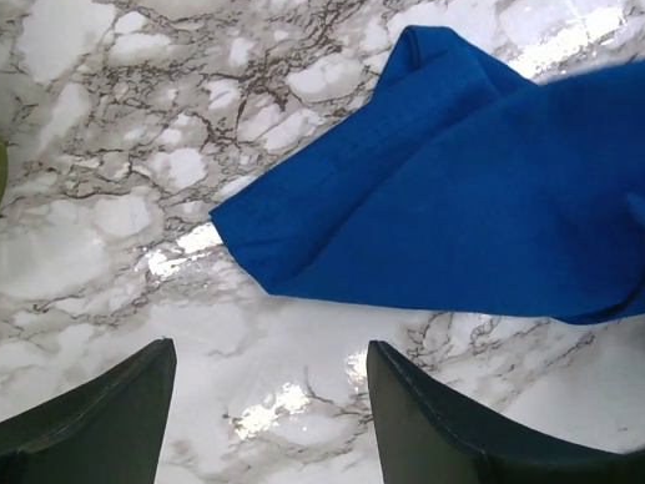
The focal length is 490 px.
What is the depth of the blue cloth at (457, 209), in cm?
25.2
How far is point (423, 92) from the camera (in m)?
0.240
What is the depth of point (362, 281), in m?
0.257
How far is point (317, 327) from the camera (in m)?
0.281
